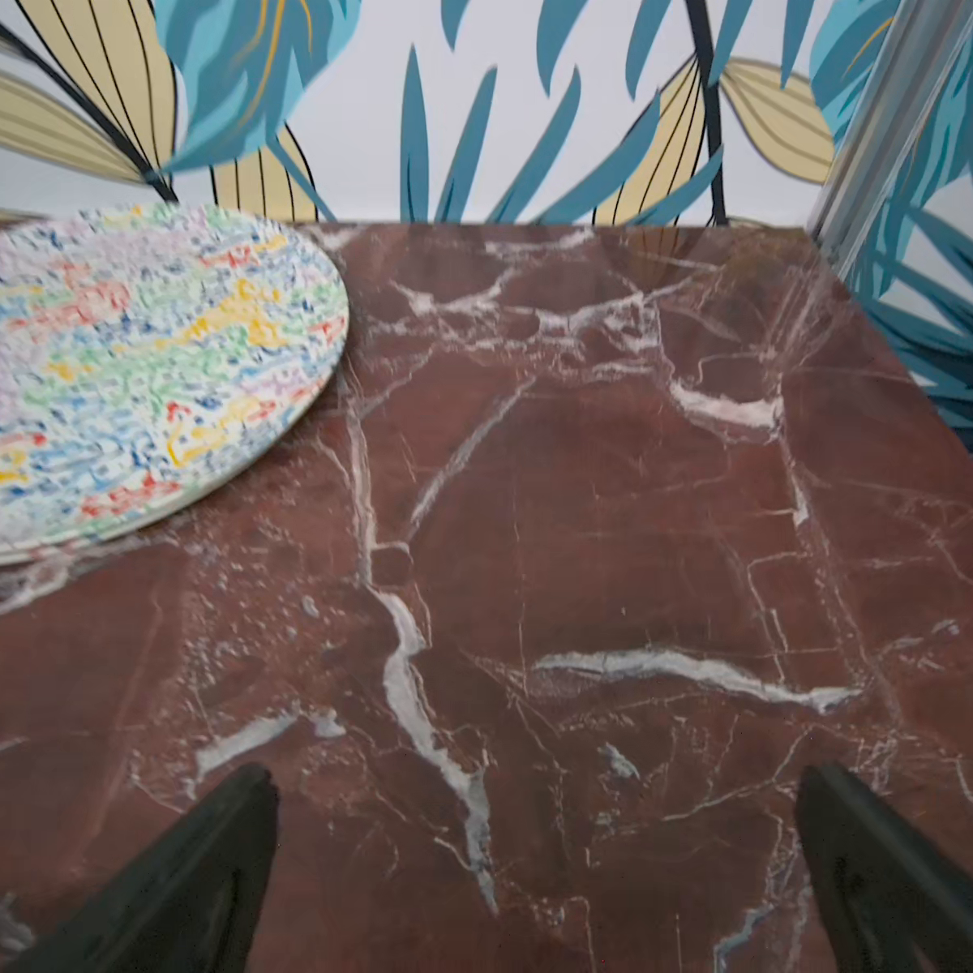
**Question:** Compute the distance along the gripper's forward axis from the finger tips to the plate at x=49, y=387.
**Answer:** about 20.7 cm

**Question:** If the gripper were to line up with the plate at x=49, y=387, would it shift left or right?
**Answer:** left

